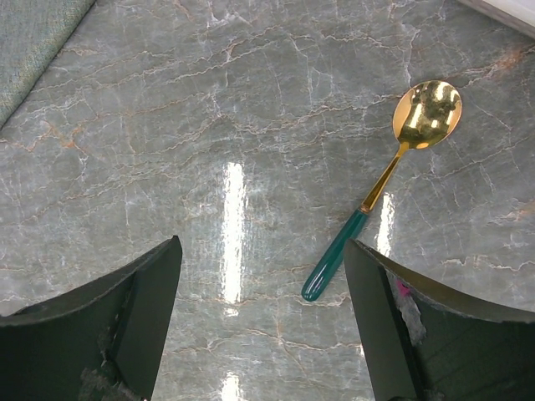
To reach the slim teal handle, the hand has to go right.
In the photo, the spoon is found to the right of the gripper.
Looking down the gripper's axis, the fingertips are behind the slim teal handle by 4.6 cm.
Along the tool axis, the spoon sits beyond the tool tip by 9.8 cm.
